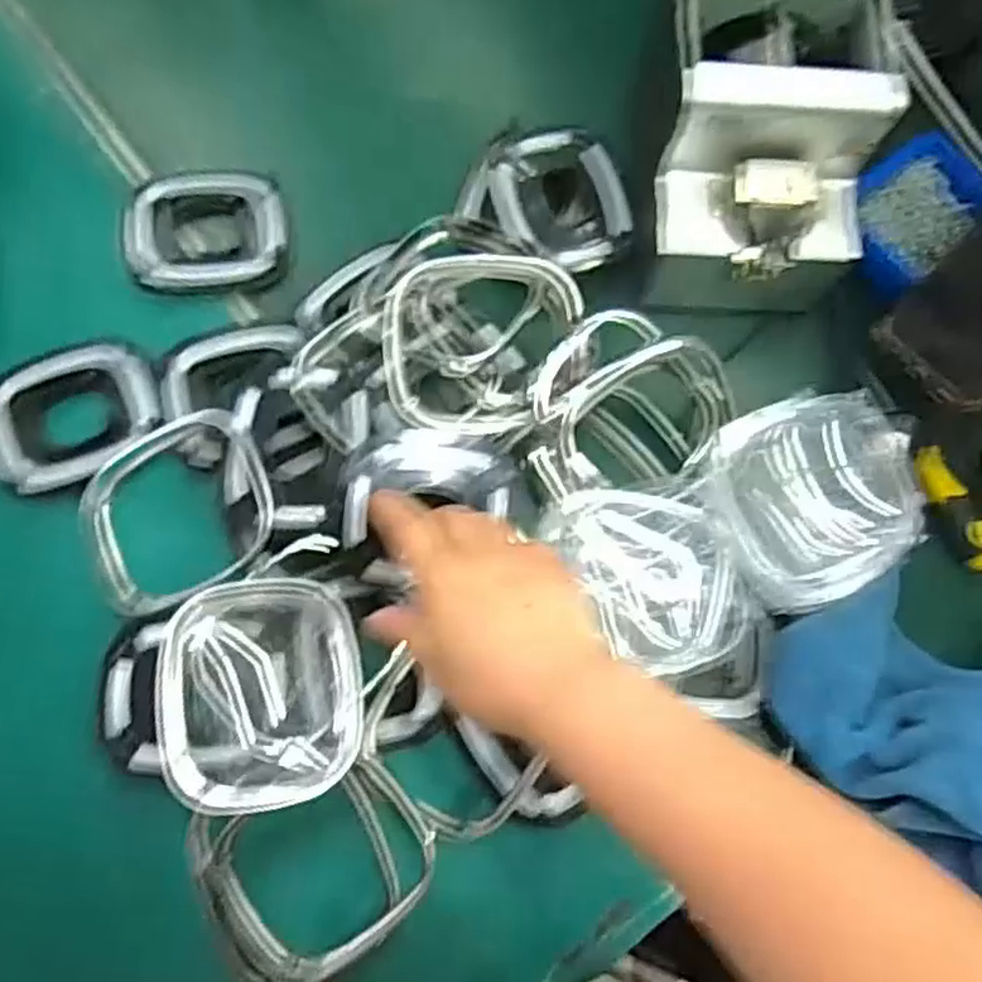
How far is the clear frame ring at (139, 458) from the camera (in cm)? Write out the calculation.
Endpoints: (91, 555), (265, 467)
Physical size ≈ 11.9 cm
Size in the image = √((265 − 91)² + (555 − 467)²) = 195 px
Focal length ≈ 840 px
Distance = focal length × physical size ÷ size in the image = 840 × 11.9 ÷ 195 = 51.3 cm
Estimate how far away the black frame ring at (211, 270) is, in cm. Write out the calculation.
Endpoints: (121, 232), (289, 232)
Physical size ≈ 11.5 cm
Size in the image = 289 − 121 = 168 px
Distance = focal length × physical size ÷ size in the image = 840 × 11.5 ÷ 168 = 57.5 cm
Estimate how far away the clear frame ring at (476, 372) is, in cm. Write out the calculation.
Endpoints: (382, 311), (584, 311)
Physical size ≈ 12.1 cm
Size in the image = 584 − 382 = 202 px
Distance = focal length × physical size ÷ size in the image = 840 × 12.1 ÷ 202 = 50.3 cm
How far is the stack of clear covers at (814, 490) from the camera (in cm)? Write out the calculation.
Endpoints: (720, 528), (908, 434)
Physical size ≈ 12.0 cm
Size in the image = √((908 − 720)² + (528 − 434)²) = 210 px
Distance = focal length × physical size ÷ size in the image = 840 × 12.0 ÷ 210 = 48.0 cm
